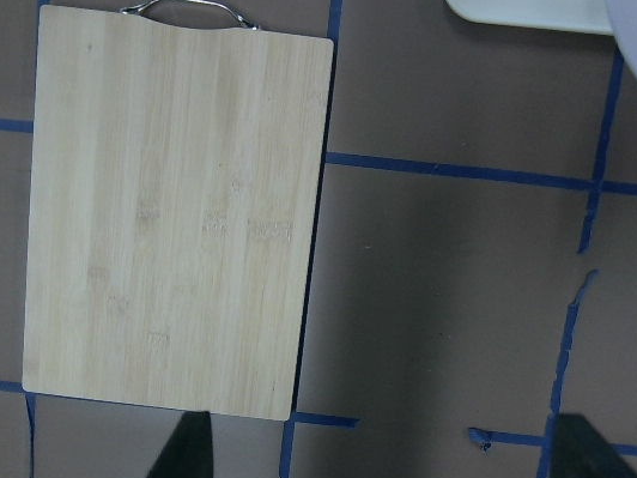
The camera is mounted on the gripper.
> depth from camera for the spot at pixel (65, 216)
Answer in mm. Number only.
481
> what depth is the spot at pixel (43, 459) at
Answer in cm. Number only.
51.9
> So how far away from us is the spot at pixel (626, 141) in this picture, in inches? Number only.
18.5
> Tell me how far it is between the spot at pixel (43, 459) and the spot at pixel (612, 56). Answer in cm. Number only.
62.1
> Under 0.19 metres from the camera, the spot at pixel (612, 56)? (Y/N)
N.
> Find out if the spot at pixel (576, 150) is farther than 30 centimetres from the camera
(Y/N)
Y.
